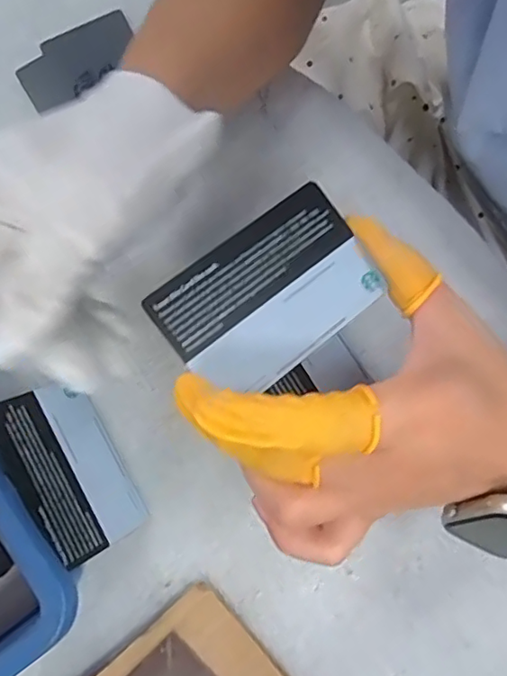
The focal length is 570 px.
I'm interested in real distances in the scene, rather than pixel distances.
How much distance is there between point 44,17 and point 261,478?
30.9cm

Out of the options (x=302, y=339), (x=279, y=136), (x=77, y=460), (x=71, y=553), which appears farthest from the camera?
(x=279, y=136)

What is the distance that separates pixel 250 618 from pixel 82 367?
160mm

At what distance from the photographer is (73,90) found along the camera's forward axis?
13.31 inches

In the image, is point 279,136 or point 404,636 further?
point 279,136

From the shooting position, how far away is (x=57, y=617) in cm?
23.4

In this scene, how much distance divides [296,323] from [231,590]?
0.498ft

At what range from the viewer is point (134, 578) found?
0.29m

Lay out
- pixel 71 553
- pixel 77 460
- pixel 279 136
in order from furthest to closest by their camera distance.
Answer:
pixel 279 136 > pixel 77 460 > pixel 71 553

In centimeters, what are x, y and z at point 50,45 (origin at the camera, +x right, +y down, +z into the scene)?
(-12.1, -17.5, 33.8)

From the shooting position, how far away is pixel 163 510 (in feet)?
0.98

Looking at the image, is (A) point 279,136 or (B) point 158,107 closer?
(B) point 158,107

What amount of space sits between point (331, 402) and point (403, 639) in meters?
0.17

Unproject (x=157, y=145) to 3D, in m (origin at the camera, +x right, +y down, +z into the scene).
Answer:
(-0.037, -0.075, 0.220)

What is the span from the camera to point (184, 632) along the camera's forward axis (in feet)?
0.92

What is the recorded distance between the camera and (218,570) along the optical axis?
0.29 metres

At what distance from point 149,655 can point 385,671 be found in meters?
0.12

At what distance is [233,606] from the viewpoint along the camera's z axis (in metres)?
0.29

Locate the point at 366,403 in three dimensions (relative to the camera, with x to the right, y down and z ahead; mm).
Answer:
(35, 20, 176)

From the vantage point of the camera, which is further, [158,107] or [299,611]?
[299,611]

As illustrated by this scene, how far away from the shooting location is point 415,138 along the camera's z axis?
446mm

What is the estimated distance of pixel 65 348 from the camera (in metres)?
0.21

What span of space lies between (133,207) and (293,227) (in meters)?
0.06
